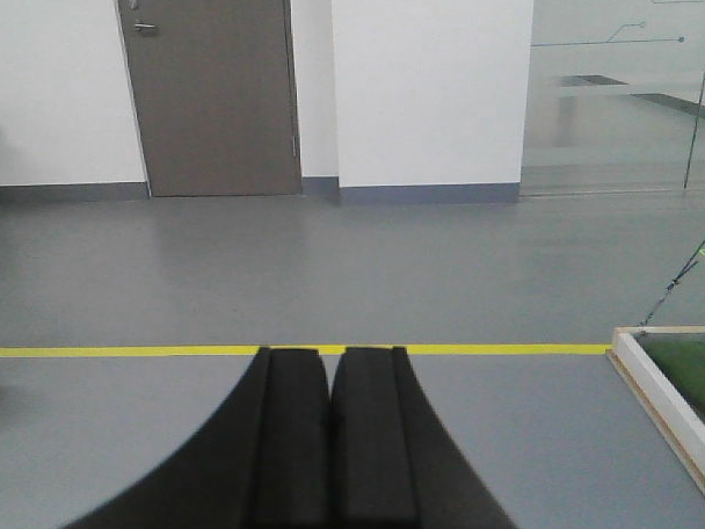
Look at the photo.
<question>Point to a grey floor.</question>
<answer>(151, 450)</answer>
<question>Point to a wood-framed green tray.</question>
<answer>(673, 382)</answer>
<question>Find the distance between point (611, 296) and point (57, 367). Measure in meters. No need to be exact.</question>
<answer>1.9 m</answer>
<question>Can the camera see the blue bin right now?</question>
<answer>No</answer>
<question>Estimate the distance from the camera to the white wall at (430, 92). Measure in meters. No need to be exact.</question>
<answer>2.9 m</answer>
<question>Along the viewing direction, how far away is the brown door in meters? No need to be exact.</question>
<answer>3.1 m</answer>
